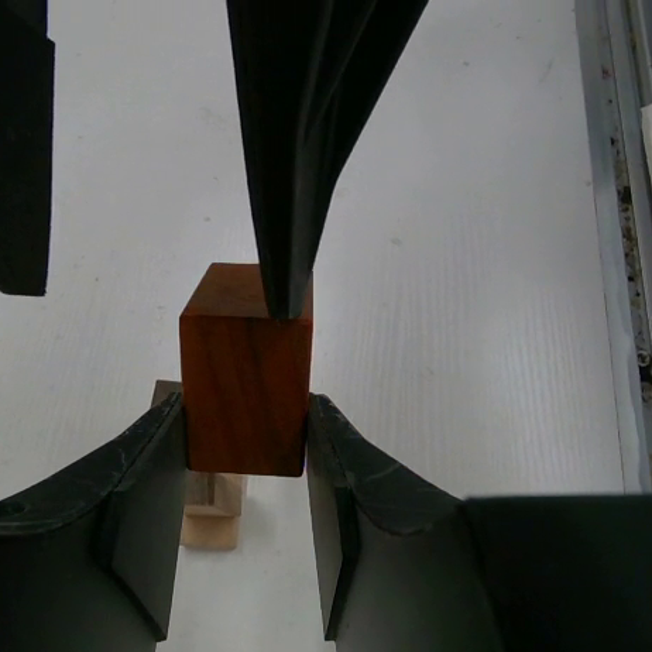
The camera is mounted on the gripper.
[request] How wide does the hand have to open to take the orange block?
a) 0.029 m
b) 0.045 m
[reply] a
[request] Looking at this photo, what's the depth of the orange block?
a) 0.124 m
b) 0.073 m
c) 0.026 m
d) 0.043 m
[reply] a
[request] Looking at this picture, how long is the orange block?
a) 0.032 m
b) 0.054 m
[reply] b
